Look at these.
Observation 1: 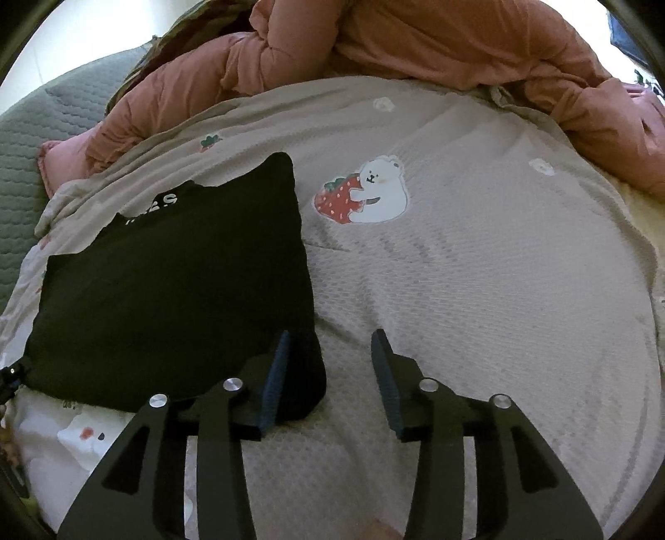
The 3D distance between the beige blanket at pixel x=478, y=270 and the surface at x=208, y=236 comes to 185 mm.
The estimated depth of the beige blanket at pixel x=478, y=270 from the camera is 139 mm.
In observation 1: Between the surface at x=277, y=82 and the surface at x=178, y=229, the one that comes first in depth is the surface at x=178, y=229.
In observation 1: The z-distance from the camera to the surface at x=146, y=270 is 162 mm.
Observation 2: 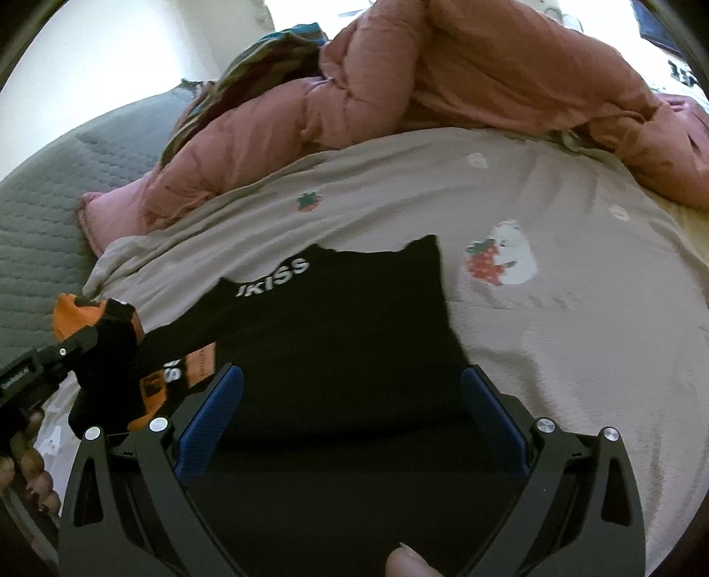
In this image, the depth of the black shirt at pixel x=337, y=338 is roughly 226 mm.
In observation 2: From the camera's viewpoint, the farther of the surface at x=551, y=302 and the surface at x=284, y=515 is the surface at x=551, y=302.
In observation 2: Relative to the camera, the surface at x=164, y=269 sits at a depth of 450 mm.
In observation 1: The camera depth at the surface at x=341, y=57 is 377 mm.
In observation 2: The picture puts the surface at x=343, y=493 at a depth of 130 mm.
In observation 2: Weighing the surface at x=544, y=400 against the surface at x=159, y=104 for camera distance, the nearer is the surface at x=544, y=400.
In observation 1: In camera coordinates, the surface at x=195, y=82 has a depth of 348 mm.
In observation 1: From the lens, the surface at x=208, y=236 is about 171 mm away.
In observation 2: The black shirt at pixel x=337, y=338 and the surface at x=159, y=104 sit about 1597 mm from each other.
